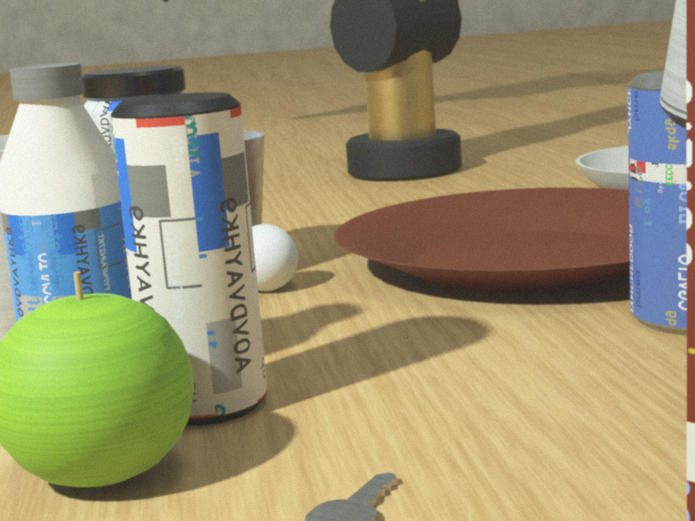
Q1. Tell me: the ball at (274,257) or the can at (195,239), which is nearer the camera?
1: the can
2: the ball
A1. 1

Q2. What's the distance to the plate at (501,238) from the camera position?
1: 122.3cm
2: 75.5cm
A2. 2

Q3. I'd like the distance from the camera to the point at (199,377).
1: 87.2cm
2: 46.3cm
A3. 2

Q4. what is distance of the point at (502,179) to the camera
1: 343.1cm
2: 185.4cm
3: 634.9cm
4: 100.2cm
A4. 4

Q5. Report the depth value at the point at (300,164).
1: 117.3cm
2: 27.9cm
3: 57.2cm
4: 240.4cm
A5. 1

